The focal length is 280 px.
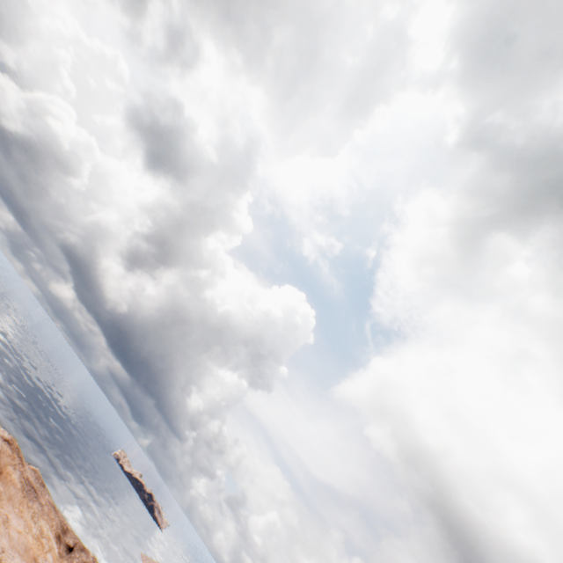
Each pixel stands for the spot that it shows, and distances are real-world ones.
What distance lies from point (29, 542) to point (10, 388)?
73.3m

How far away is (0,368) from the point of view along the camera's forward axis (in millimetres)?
77750

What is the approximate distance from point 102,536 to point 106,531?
4.77 m

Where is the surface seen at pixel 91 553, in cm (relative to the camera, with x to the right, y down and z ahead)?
(-2546, 3639, 3762)

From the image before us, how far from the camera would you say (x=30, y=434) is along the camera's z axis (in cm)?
6931

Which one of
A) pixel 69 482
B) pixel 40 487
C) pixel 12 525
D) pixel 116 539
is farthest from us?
pixel 116 539

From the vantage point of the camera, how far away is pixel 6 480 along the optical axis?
24.8m

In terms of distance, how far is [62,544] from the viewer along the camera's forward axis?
1298 inches

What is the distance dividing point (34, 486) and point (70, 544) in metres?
12.1

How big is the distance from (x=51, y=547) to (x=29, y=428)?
6084cm

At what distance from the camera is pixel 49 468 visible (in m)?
67.4

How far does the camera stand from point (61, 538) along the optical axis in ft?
108

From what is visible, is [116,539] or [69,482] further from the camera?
[116,539]

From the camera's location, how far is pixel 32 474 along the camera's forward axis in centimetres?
3203

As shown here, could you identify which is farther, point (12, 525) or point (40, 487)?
point (40, 487)

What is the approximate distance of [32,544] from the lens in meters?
24.2

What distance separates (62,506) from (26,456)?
13.4m

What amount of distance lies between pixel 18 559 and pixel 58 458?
238ft

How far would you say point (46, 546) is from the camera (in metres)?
26.5

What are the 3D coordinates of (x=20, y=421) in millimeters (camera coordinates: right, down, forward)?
(-63412, 34112, 68438)

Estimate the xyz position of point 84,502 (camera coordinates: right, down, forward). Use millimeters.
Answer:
(-51696, 57914, 73688)

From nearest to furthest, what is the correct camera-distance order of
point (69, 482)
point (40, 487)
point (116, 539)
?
point (40, 487) → point (69, 482) → point (116, 539)
